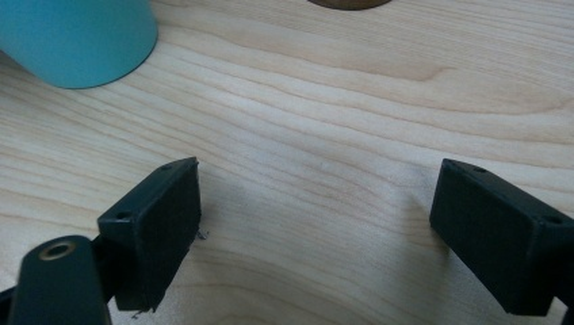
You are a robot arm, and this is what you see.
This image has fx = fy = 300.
Input: what is distance of the point at (498, 22) to the camera
[A] 5.9 inches
[B] 2.9 inches
Output: A
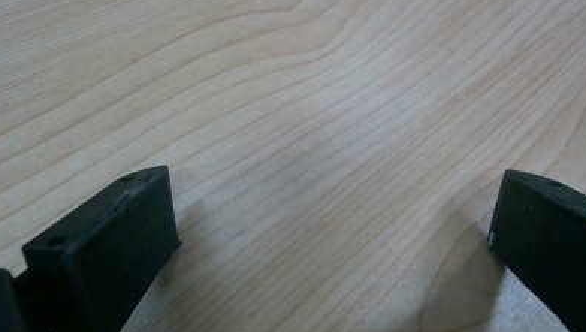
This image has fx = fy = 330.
Input: what is distance of the point at (271, 115) to the camera
[A] 10.1 inches
[B] 4.7 inches
Output: B
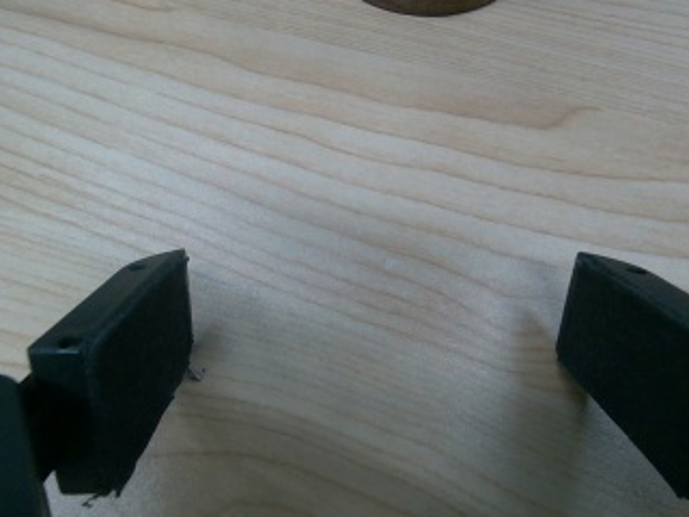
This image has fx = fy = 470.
Input: what is distance of the point at (166, 479) to the camera
[A] 3.5 inches
[B] 6.1 inches
[C] 1.2 inches
[D] 2.0 inches
Output: A
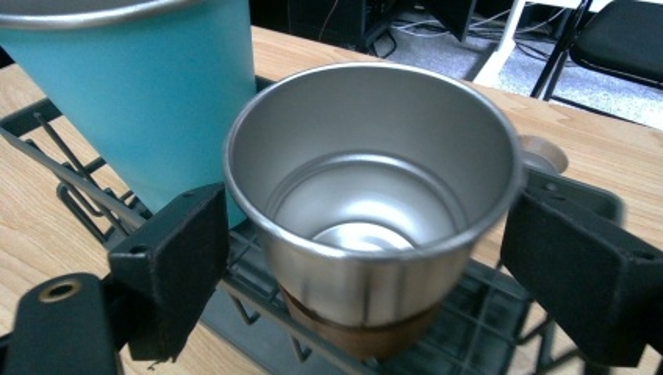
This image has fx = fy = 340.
Input: what is distance of the point at (491, 246) to the camera
[A] 8.5 inches
[B] 15.7 inches
Output: A
